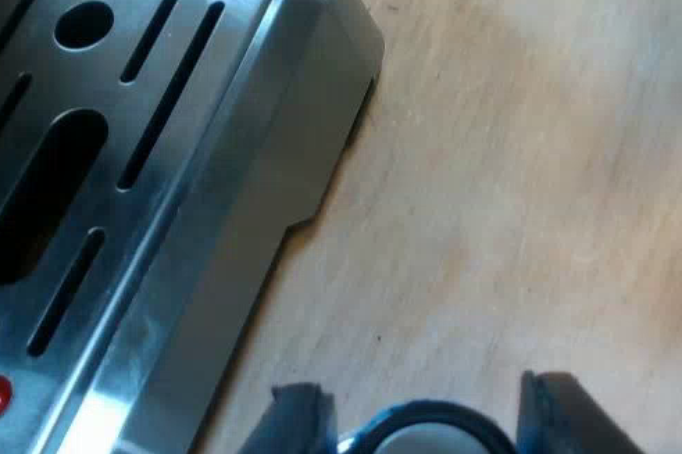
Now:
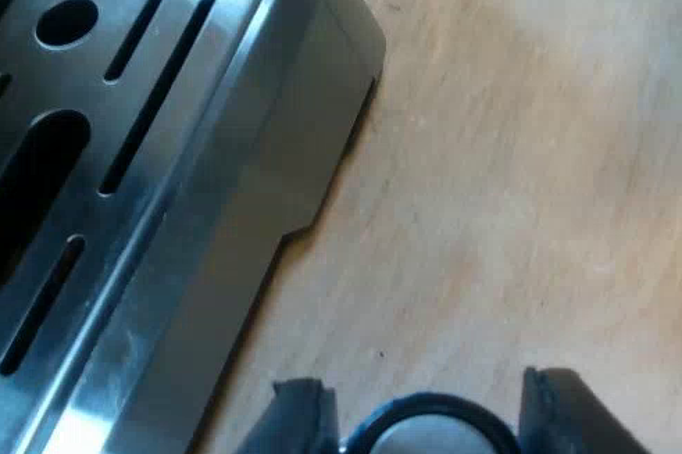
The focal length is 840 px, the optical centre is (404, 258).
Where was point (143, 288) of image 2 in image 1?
[160, 276]
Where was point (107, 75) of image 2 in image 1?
[123, 76]
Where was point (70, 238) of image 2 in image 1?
[91, 230]
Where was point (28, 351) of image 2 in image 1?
[54, 334]
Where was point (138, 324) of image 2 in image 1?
[155, 310]
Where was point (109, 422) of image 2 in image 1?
[129, 402]
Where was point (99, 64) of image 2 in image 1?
[115, 65]
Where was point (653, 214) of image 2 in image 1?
[634, 207]
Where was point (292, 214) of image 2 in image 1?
[296, 207]
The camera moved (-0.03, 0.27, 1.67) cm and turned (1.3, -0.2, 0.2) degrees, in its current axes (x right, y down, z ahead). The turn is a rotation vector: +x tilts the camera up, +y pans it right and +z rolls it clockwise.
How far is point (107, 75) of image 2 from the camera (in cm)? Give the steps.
In image 1: (123, 76)
Lens distortion: small
With the camera's turn undone = (123, 76) rotated by (-1.3, 0.2, -0.2) degrees = (127, 97)
Parallax in y = 97 - 75 = 22 px
Pixels from centre = 97 - 258 = -161 px
Depth = (focal length * move down - pixels from centre * move ahead) / parallax = (840 * 0.27 - (-161) * 1.67) / 22 = (226.8 - (-268.87)) / 22 = 495.67 / 22 = 22.5 cm
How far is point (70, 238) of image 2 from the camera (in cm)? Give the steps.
In image 1: (91, 230)
Lens distortion: small
With the camera's turn undone = (91, 230) rotated by (-1.3, 0.2, -0.2) degrees = (94, 250)
Parallax in x = 94 - 70 = 24 px
Pixels from centre = 94 - 404 = -310 px
Depth = (focal length * move right - pixels from centre * move ahead) / parallax = (840 * (-0.03) - (-310) * 1.67) / 24 = (-25.2 - (-517.7)) / 24 = 492.5 / 24 = 20.5 cm
